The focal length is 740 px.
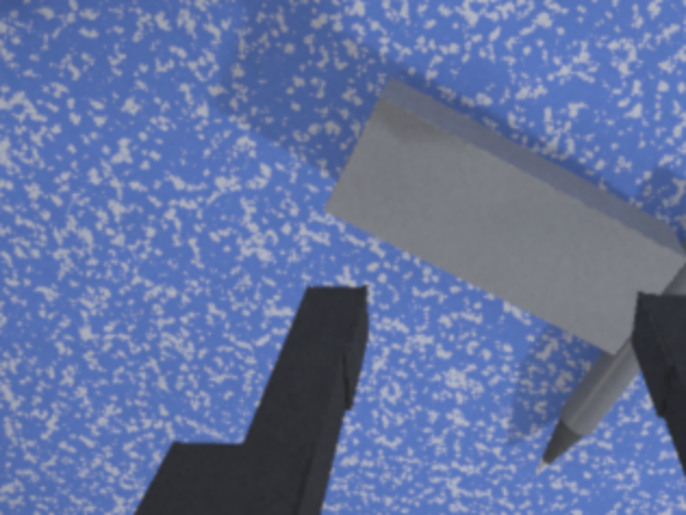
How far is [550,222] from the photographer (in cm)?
20.5

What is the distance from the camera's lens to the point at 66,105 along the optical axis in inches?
9.63

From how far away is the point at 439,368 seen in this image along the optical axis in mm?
264

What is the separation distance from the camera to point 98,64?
9.30 inches

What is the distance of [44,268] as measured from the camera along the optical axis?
0.902 feet

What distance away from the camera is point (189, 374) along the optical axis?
28.5 cm

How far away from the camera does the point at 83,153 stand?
0.824ft
